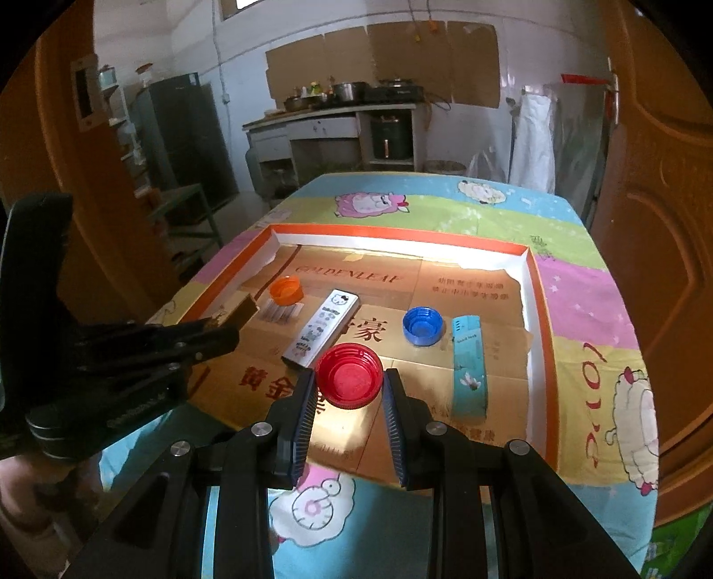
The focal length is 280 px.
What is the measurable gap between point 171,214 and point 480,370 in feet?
8.90

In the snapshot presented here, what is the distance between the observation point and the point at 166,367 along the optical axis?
0.11 meters

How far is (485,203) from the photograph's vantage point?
37.7 cm

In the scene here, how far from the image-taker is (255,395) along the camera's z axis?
191 mm

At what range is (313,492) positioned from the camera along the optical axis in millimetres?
136

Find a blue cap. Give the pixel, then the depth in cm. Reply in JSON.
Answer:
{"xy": [422, 326], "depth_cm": 20.7}

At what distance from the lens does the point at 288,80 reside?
1.65 m

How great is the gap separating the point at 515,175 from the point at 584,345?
131.2 centimetres

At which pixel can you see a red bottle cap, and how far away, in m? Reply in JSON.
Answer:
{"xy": [350, 375], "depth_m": 0.126}

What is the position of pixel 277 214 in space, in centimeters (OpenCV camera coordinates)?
(-12.2, -14.9, 42.7)

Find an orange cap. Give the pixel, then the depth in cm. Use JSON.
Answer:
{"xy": [286, 290], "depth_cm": 25.1}

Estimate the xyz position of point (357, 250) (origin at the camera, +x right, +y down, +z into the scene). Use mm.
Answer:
(6, -61, 306)

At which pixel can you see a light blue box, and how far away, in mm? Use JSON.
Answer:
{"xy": [468, 365], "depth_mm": 169}

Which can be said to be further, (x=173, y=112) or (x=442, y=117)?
(x=173, y=112)

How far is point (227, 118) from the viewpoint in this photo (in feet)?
6.73

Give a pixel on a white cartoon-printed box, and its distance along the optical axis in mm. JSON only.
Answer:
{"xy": [322, 328], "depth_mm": 211}

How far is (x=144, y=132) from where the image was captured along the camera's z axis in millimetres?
1472

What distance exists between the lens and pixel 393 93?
1.14 metres

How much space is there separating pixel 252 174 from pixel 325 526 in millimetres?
2447

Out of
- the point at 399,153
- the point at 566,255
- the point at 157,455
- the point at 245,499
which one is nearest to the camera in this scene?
the point at 245,499

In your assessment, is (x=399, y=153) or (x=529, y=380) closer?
(x=529, y=380)

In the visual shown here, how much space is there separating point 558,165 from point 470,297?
148.5 cm
